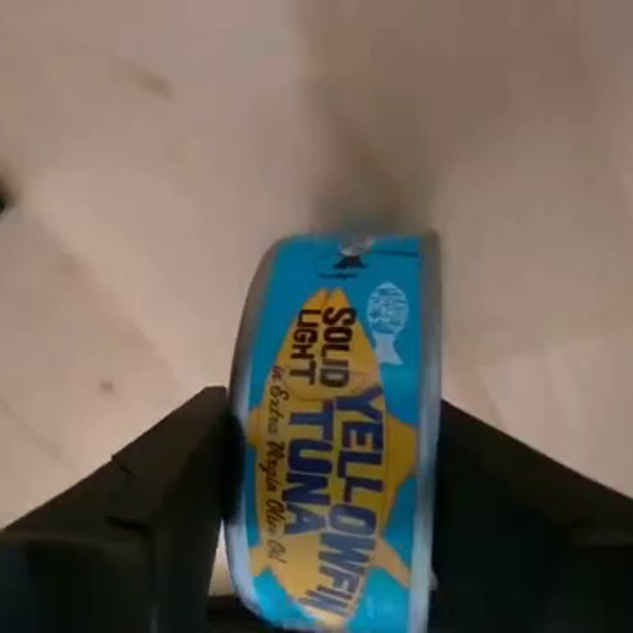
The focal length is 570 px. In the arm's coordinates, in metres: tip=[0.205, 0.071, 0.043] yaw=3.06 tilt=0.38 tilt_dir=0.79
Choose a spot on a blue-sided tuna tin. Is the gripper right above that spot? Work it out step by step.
Blue-sided tuna tin: at (338, 349)
Where the gripper would land: (315, 421)
Gap right in the picture ≈ 0.004 m
Gap up in the picture ≈ 0.027 m
Picture right, in the arm's axes = (cos(yaw), sin(yaw)) = (cos(3.06), sin(3.06)) = (-0.997, 0.082)
Picture up, in the arm's axes = (-sin(yaw), cos(yaw)) = (-0.082, -0.997)
Move = gap right × picture right + gap up × picture up = 0.004 × (-0.997, 0.082) + 0.027 × (-0.082, -0.997) = (-0.006, -0.027) m
Goal = tip + move = (0.205, 0.071) + (-0.006, -0.027) = (0.199, 0.044) m
Length of the move = √((-0.006)² + (-0.027)²) = 0.028 m
Lined up (within 0.02 m)? 0.028 ≥ 0.02, so no
